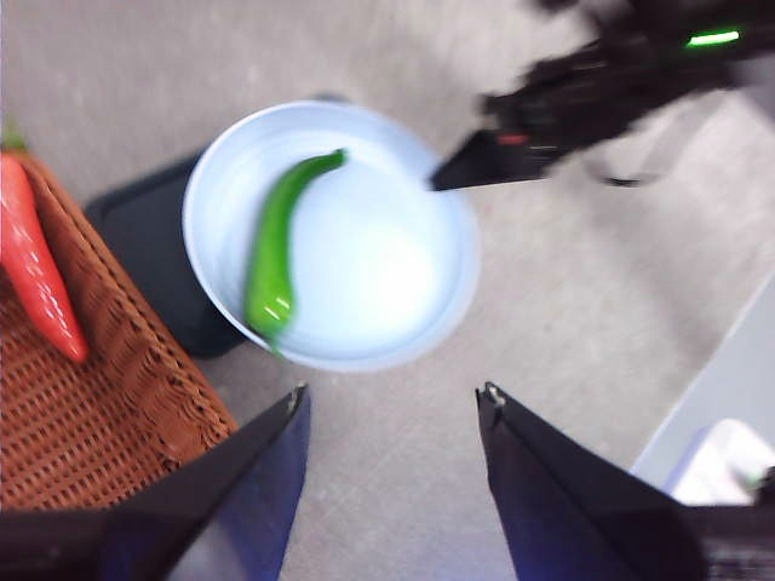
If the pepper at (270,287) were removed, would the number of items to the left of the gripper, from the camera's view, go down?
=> yes
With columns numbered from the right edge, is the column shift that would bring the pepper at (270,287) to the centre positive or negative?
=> negative
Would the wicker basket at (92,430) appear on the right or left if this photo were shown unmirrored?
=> left
